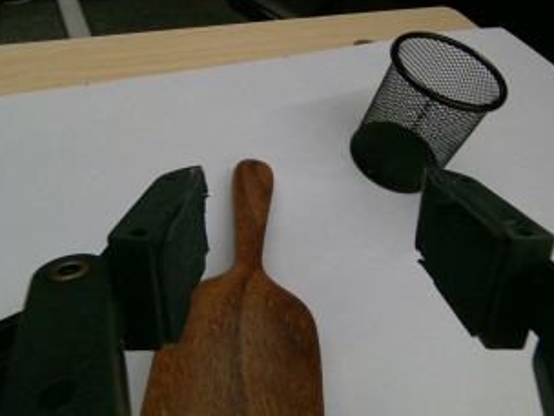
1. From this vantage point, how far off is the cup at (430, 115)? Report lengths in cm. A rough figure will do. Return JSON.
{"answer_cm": 27}
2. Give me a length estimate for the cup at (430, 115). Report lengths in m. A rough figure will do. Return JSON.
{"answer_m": 0.13}
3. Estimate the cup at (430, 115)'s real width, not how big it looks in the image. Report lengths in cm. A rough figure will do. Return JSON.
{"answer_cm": 8}
